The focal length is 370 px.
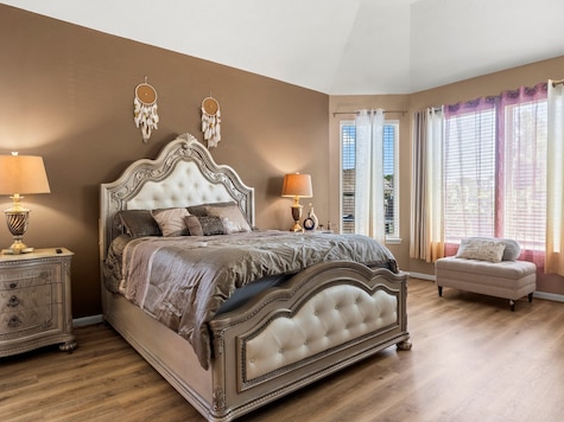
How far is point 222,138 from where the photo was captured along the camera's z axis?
14.5 feet

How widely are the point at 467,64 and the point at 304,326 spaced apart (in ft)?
13.6

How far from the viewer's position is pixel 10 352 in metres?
2.74

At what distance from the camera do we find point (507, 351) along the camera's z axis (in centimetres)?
272

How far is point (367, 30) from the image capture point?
178 inches

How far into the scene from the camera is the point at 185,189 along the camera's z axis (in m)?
3.99

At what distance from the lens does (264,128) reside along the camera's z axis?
189 inches

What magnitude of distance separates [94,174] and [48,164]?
14.6 inches

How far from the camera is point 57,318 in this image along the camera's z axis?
292 centimetres

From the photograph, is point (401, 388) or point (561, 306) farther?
point (561, 306)

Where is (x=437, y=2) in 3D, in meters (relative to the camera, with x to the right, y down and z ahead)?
(1.74, -2.33, 3.92)

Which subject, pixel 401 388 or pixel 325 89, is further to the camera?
pixel 325 89

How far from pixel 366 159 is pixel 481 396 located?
3.73m

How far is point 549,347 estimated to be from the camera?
2.76 metres

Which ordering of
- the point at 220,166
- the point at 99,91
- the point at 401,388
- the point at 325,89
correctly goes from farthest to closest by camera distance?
the point at 325,89, the point at 220,166, the point at 99,91, the point at 401,388

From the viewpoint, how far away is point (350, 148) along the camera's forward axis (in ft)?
18.2

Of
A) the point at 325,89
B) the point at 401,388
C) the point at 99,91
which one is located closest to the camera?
the point at 401,388

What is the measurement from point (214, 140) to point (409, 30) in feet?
9.14

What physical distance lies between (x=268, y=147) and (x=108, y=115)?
194cm

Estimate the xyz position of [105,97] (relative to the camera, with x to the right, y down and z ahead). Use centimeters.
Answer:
(-168, -109, 359)

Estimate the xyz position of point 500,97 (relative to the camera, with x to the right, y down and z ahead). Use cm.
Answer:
(276, -143, 443)

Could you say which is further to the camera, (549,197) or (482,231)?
(482,231)

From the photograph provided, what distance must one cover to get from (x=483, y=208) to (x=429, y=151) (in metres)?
1.06
